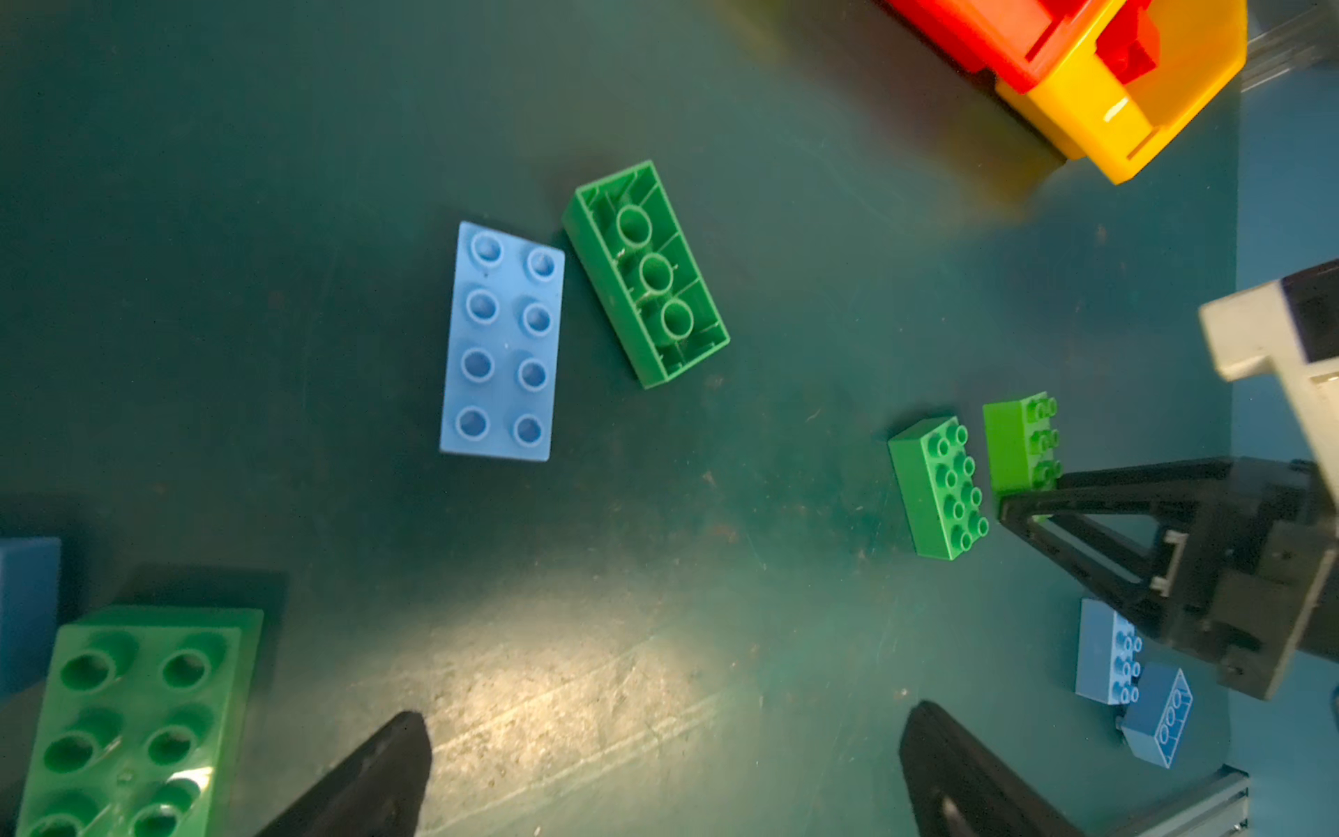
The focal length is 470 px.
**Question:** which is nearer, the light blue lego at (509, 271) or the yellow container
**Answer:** light blue lego

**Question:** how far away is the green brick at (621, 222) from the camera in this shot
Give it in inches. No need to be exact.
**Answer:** 6

